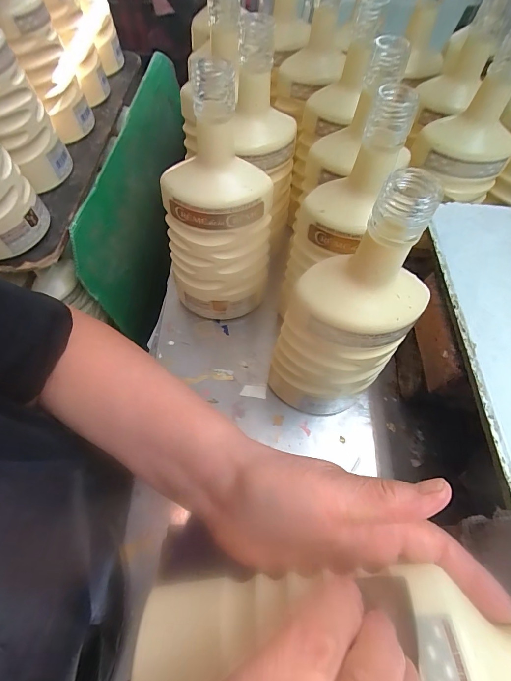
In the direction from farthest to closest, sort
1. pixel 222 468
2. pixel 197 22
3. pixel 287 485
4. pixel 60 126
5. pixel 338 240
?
pixel 60 126, pixel 197 22, pixel 338 240, pixel 222 468, pixel 287 485

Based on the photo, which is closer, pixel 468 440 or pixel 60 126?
pixel 468 440

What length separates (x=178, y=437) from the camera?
0.22m

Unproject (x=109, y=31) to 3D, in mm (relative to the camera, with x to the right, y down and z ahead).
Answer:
(-237, -503, 561)

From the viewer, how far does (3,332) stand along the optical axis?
0.23 metres

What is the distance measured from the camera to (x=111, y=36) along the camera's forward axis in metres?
0.56

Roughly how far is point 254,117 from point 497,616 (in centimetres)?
38.9

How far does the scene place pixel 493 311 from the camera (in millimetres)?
299

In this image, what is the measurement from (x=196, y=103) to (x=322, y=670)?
1.005ft

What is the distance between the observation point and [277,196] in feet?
1.28

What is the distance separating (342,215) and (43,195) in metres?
0.45

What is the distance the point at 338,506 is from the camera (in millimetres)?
164

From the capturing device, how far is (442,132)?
0.34 meters

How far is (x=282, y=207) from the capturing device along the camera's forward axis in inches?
16.26

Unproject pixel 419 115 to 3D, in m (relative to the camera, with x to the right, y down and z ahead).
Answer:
(0.185, -0.254, 0.388)

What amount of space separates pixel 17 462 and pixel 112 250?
0.45 meters

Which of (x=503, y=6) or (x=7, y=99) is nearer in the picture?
(x=503, y=6)

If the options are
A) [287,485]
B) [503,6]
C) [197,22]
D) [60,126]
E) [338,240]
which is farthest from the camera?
[60,126]

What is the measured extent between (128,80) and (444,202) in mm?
602

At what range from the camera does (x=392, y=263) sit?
0.683 feet

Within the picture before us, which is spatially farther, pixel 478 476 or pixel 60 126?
pixel 60 126

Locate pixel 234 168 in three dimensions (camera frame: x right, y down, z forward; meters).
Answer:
(-0.017, -0.142, 0.286)

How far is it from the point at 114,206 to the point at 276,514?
22.65 inches
